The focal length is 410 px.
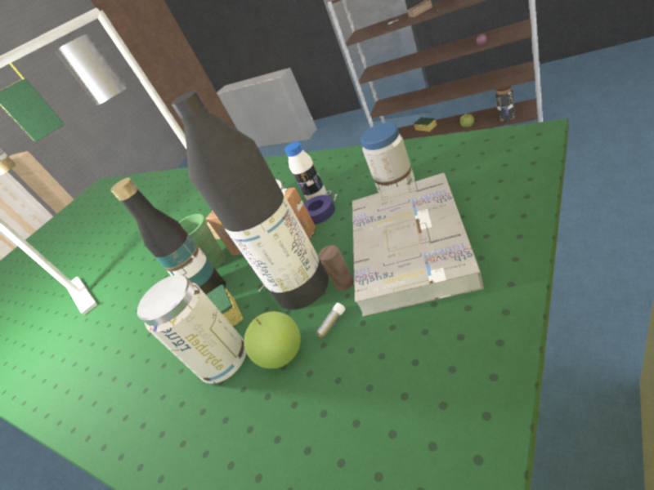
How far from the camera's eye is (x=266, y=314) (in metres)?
0.512

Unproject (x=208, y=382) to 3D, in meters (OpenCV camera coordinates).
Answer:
(-0.156, 0.182, 0.539)

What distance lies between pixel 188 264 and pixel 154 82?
4.492 feet

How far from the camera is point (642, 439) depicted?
0.987 metres

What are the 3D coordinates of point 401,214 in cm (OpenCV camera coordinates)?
(11.2, -4.6, 60.8)

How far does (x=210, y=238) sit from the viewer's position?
723mm

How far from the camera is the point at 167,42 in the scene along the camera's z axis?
5.441ft

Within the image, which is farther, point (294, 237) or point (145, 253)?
point (145, 253)

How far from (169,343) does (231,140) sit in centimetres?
24.9

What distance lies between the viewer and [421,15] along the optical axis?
173.6cm

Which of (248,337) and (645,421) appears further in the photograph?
(645,421)

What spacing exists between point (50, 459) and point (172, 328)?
5.786 feet

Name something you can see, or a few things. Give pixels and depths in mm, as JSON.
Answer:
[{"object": "book", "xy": [410, 247], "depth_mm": 548}, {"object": "jar", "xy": [192, 328], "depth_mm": 480}, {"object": "mug", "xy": [91, 69], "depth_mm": 771}]

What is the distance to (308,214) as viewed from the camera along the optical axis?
2.303 feet

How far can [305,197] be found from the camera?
80.0 centimetres

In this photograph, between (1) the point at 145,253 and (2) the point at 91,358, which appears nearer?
(2) the point at 91,358

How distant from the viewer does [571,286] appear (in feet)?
4.496

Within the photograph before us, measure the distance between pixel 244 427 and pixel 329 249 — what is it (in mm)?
244
